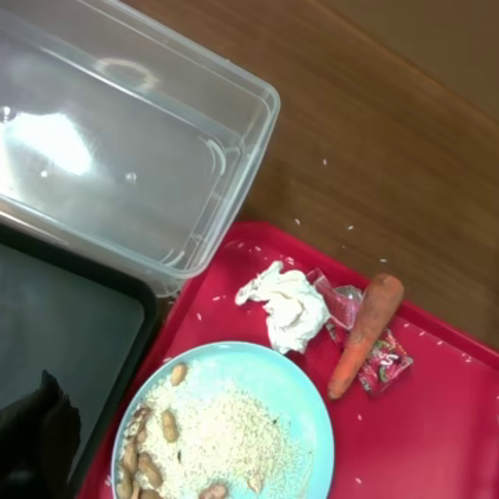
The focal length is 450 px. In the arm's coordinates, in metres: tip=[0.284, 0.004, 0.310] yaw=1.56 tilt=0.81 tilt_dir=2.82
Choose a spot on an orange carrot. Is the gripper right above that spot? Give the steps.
Orange carrot: pixel (384, 291)
Going straight down, the gripper lands at: (175, 394)
Error right in the image ≈ 0.184 m
Error up in the image ≈ 0.097 m
Image right, in the arm's axes = (cos(yaw), sin(yaw)) = (cos(1.56), sin(1.56)) = (0.011, 1.000)
Image up, in the arm's axes = (-sin(yaw), cos(yaw)) = (-1.000, 0.011)
Move = error right × image right + error up × image up = 0.184 × (0.011, 1.000) + 0.097 × (-1.000, 0.011) = (-0.095, 0.185) m
New position = tip + move = (0.284, 0.004) + (-0.095, 0.185) = (0.189, 0.189) m
Distance to move = √((-0.095)² + 0.185²) = 0.208 m
Lined up (within 0.02 m)? 0.208 ≥ 0.02, so no
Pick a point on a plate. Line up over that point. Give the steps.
Plate: pixel (246, 365)
Going straight down, the gripper lands at: (175, 394)
Error right in the image ≈ 0.060 m
Error up in the image ≈ 0.027 m
Image right, in the arm's axes = (cos(yaw), sin(yaw)) = (cos(1.56), sin(1.56)) = (0.011, 1.000)
Image up, in the arm's axes = (-sin(yaw), cos(yaw)) = (-1.000, 0.011)
Move = error right × image right + error up × image up = 0.060 × (0.011, 1.000) + 0.027 × (-1.000, 0.011) = (-0.026, 0.060) m
New position = tip + move = (0.284, 0.004) + (-0.026, 0.060) = (0.258, 0.064) m
Distance to move = √((-0.026)² + 0.060²) = 0.065 m
Lined up to begin with (within 0.02 m)? 0.065 ≥ 0.02, so no
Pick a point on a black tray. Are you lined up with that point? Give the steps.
Black tray: pixel (71, 279)
Going straight down, the gripper lands at: (175, 394)
Error right in the image ≈ -0.095 m
Error up in the image ≈ 0.094 m
Image right, in the arm's axes = (cos(yaw), sin(yaw)) = (cos(1.56), sin(1.56)) = (0.011, 1.000)
Image up, in the arm's axes = (-sin(yaw), cos(yaw)) = (-1.000, 0.011)
Move = error right × image right + error up × image up = -0.095 × (0.011, 1.000) + 0.094 × (-1.000, 0.011) = (-0.095, -0.094) m
New position = tip + move = (0.284, 0.004) + (-0.095, -0.094) = (0.189, -0.090) m
Distance to move = √((-0.095)² + (-0.094)²) = 0.134 m
Lined up (within 0.02 m)? 0.134 ≥ 0.02, so no
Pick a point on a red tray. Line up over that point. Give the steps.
Red tray: pixel (419, 435)
Going straight down, the gripper lands at: (175, 394)
Error right in the image ≈ 0.241 m
Error up in the image ≈ -0.036 m
Image right, in the arm's axes = (cos(yaw), sin(yaw)) = (cos(1.56), sin(1.56)) = (0.011, 1.000)
Image up, in the arm's axes = (-sin(yaw), cos(yaw)) = (-1.000, 0.011)
Move = error right × image right + error up × image up = 0.241 × (0.011, 1.000) + (-0.036) × (-1.000, 0.011) = (0.039, 0.241) m
New position = tip + move = (0.284, 0.004) + (0.039, 0.241) = (0.323, 0.245) m
Distance to move = √(0.039² + 0.241²) = 0.244 m
Lined up to begin with (within 0.02 m)? 0.244 ≥ 0.02, so no
